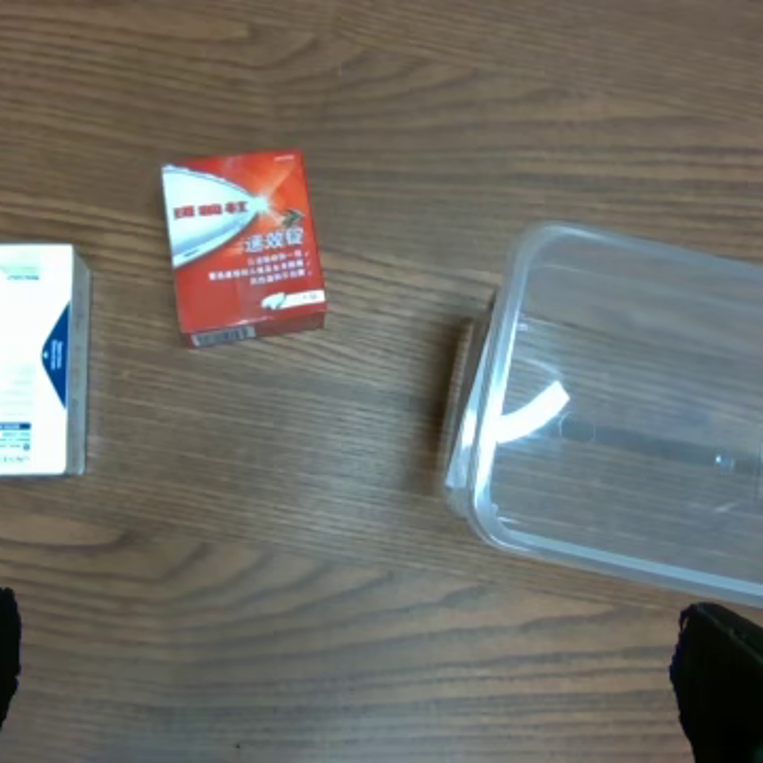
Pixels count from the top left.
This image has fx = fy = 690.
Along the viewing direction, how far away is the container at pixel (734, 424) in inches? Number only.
15
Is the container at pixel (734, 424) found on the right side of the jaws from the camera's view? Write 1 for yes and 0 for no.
1
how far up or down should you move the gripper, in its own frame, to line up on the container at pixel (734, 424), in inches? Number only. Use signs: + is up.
-4
